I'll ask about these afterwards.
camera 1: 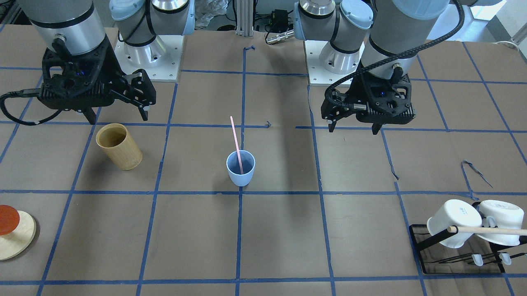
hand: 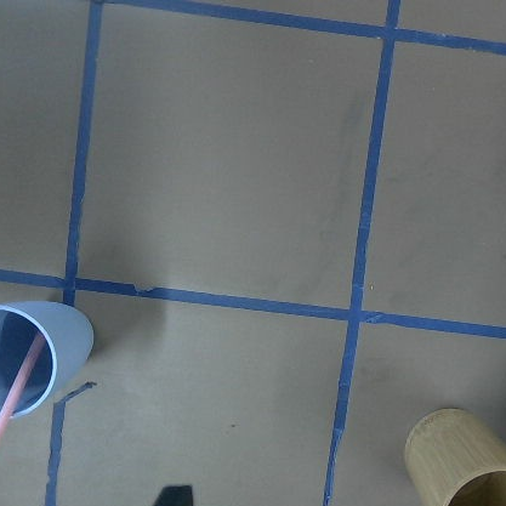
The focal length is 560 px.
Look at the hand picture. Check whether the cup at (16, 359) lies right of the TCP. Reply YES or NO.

NO

